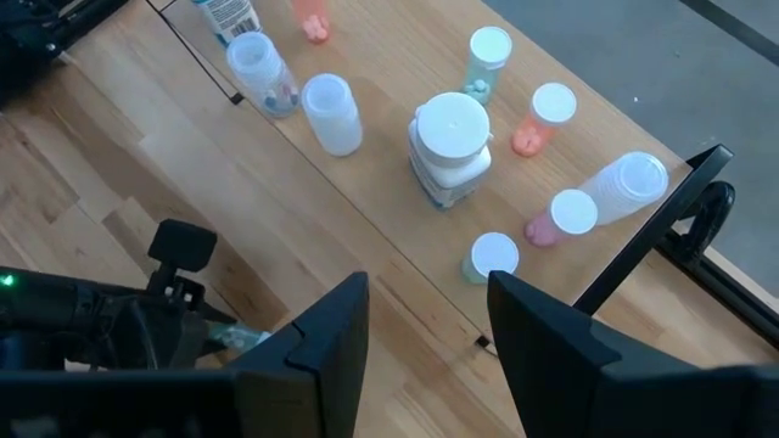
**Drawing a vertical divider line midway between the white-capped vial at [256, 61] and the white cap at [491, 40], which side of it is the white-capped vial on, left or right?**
left

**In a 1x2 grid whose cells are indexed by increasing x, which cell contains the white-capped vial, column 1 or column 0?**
column 0

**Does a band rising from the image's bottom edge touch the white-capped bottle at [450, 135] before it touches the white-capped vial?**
yes

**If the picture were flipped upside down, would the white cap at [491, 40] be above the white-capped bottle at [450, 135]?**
no

